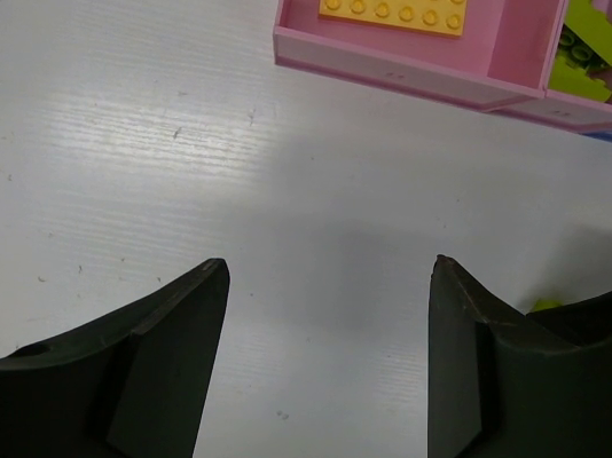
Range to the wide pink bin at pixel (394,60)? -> 0.228 m
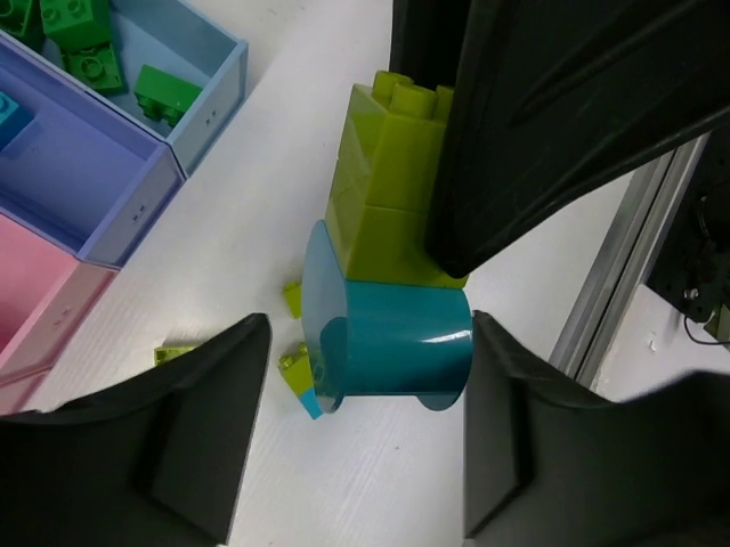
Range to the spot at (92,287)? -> 0.270 m
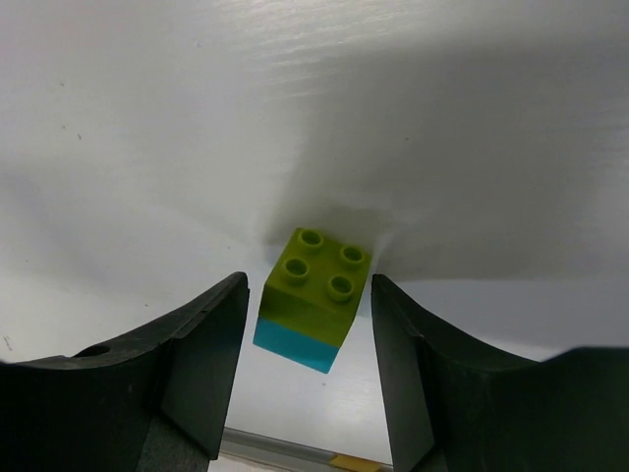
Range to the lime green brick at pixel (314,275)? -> 0.132 m
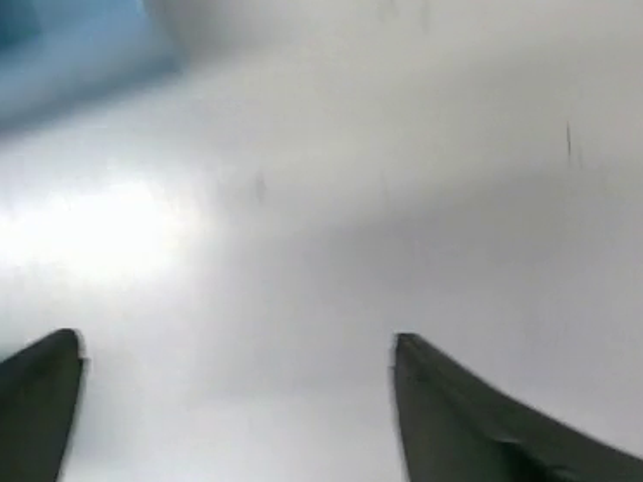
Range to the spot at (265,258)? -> 0.261 m
